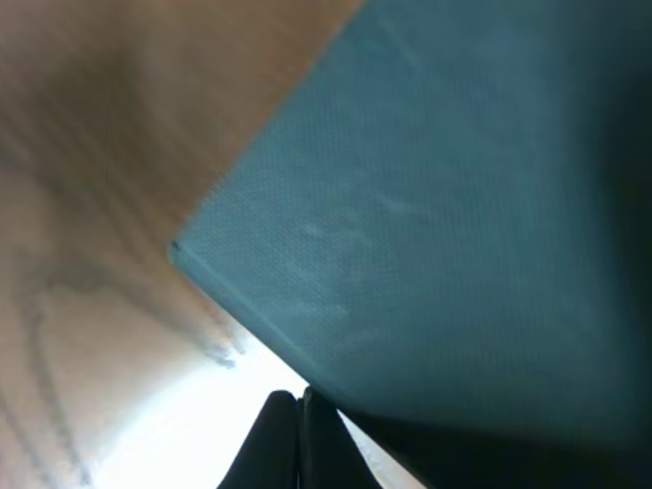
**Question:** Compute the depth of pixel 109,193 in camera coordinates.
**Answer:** 0.185 m.

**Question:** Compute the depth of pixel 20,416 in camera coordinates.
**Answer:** 0.181 m.

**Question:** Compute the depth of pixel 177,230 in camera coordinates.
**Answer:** 0.178 m.

